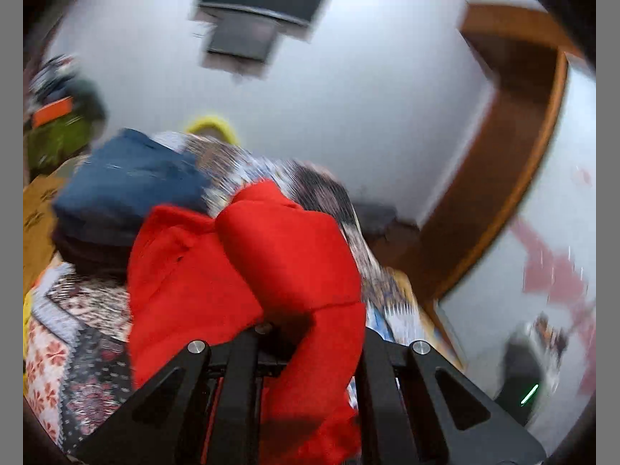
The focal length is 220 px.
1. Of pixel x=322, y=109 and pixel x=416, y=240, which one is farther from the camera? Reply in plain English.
Pixel x=416, y=240 is the more distant one.
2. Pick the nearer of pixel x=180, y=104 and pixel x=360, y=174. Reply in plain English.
Pixel x=180, y=104 is nearer the lens.
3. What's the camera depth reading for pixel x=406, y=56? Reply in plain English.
109 cm or so.
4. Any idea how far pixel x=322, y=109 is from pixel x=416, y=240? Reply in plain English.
I get 158 cm.
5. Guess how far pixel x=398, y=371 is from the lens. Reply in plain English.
Roughly 7 cm.
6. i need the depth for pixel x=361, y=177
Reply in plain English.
I'd say 175 cm.
